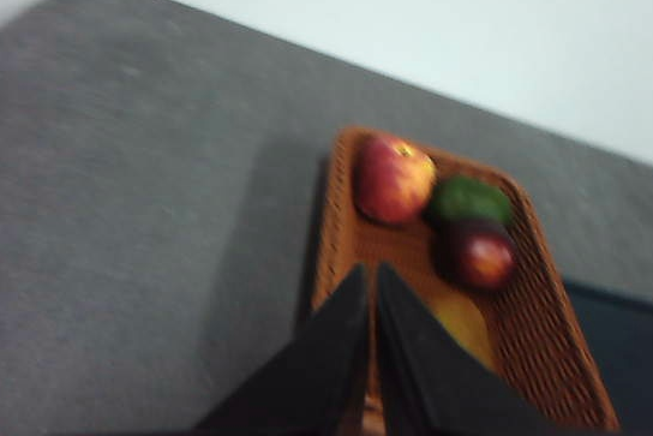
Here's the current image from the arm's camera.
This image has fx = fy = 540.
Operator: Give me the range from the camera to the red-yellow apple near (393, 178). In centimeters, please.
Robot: 45.0
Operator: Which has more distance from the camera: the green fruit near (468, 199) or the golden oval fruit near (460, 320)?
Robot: green fruit
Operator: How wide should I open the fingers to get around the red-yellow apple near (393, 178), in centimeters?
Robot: 7.0
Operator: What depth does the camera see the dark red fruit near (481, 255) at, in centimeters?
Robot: 42.8
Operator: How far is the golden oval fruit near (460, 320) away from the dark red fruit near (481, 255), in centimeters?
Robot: 8.0
